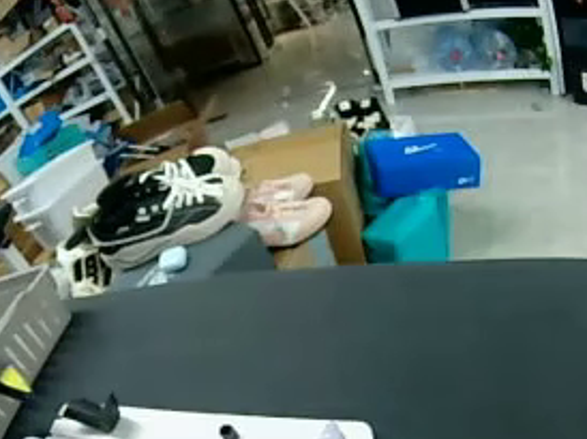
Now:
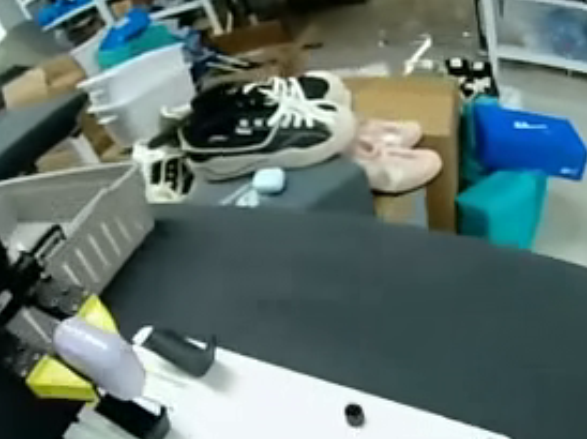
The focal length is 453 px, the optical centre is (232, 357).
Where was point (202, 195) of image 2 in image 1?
[119, 284]
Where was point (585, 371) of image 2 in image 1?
[437, 350]
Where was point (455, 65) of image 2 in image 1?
[344, 108]
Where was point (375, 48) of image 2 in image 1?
[278, 107]
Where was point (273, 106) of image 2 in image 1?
[166, 189]
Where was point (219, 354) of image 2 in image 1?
[124, 411]
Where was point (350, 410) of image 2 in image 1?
[224, 430]
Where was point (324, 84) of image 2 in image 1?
[210, 159]
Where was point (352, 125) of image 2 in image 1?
[240, 192]
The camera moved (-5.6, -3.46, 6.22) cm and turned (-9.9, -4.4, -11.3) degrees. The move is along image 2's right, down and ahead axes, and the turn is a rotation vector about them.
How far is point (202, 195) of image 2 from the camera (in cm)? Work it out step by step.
In image 1: (119, 284)
Lens distortion: too large to triangulate
Depth by eye ≈ 74.8 cm
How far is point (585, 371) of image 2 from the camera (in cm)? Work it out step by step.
In image 1: (437, 350)
Lens distortion: too large to triangulate
Depth by eye ≈ 23.2 cm
